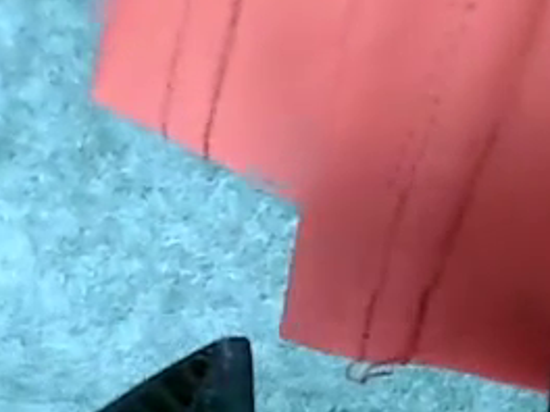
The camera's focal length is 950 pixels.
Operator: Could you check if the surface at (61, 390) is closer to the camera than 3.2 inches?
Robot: nope
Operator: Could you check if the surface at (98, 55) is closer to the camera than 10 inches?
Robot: yep
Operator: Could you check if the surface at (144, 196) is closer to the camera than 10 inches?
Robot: yep
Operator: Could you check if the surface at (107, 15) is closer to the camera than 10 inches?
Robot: yep
